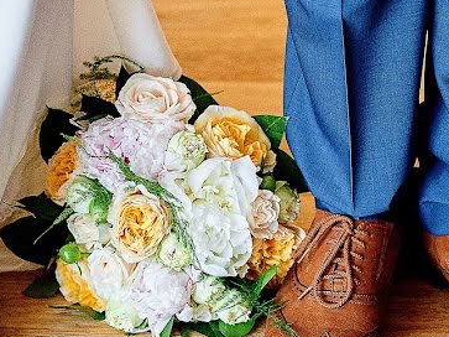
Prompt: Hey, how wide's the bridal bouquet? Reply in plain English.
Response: I'd estimate 0.27 meters.

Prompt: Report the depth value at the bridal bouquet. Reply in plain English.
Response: About 1.58 meters.

